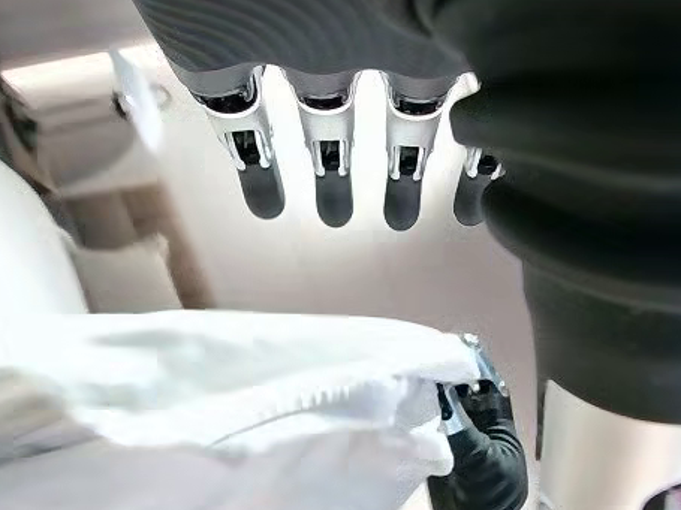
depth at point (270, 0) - 82 millimetres
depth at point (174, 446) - 189 millimetres
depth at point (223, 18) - 89 millimetres
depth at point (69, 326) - 219 millimetres
